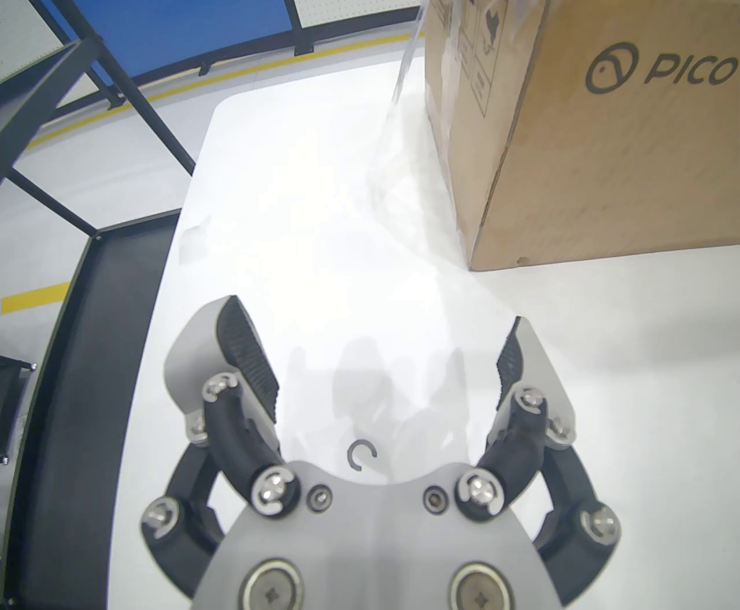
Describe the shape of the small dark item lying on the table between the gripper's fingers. It is shaped like an open ring, similar to the letter C.
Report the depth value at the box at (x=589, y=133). 11.4 cm.
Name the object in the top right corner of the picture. A cardboard box
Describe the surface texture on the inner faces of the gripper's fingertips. The inner faces have dark pads with fine ridges.
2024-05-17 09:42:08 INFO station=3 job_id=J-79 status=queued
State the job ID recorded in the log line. The job ID is J-79.
